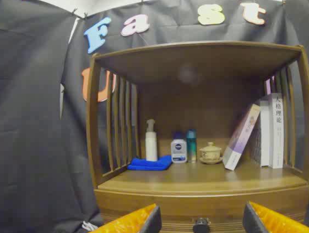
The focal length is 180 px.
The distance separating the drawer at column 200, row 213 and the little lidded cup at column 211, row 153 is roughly 31cm.
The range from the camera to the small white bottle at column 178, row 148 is 67cm.
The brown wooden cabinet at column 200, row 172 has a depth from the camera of 50cm.
